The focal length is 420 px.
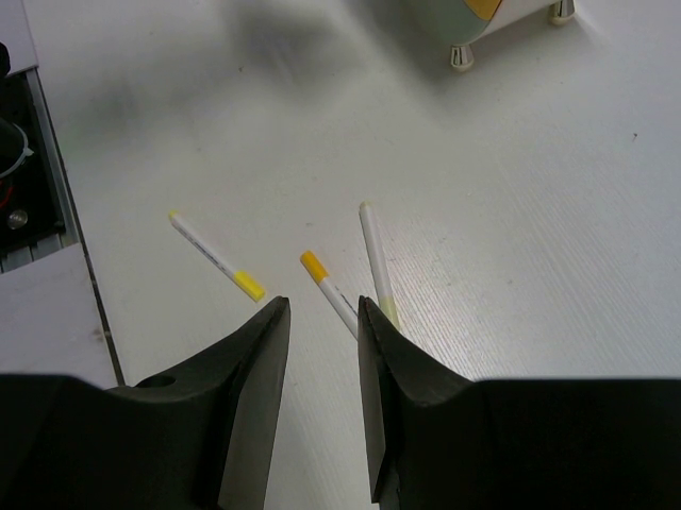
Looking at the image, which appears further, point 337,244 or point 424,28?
point 424,28

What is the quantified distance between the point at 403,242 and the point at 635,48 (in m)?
0.333

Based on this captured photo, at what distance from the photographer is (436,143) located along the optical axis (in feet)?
1.349

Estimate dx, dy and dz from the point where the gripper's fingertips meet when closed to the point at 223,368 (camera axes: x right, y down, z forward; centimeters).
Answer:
(-1.8, 0.5, -6.5)

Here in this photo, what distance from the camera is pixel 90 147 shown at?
429mm

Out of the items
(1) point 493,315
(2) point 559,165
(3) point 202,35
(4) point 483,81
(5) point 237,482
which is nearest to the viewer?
(5) point 237,482

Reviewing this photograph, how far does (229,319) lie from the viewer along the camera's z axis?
0.367m

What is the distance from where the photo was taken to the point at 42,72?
0.463 metres

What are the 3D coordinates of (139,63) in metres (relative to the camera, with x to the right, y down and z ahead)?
(-0.224, -0.221, 0.459)

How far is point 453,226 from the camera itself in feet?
1.260

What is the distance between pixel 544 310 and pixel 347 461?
0.683 ft

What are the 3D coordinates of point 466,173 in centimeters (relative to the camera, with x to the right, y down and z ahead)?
(12.1, -8.4, 40.0)

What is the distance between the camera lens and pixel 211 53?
1.505 ft

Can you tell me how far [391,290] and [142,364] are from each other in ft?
0.739

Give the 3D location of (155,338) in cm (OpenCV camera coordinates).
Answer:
(-16.3, 6.8, 36.4)

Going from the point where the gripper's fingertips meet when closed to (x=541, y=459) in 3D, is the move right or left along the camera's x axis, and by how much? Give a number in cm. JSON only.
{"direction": "right", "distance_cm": 2.1}

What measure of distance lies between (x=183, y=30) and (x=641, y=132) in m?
0.499

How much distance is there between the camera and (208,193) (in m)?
0.405

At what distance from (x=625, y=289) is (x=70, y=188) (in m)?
0.532

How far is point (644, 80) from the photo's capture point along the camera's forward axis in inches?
16.65

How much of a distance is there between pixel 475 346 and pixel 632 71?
33.7 centimetres

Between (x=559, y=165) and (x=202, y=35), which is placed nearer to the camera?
(x=559, y=165)

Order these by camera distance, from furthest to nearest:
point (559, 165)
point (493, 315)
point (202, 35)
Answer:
point (202, 35)
point (559, 165)
point (493, 315)

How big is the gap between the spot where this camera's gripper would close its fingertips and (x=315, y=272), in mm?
222

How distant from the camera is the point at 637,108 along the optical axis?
0.413 m

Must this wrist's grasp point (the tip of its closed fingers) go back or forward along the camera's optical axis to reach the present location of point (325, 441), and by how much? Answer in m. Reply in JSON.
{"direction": "forward", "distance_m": 0.184}

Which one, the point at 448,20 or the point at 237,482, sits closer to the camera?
the point at 237,482
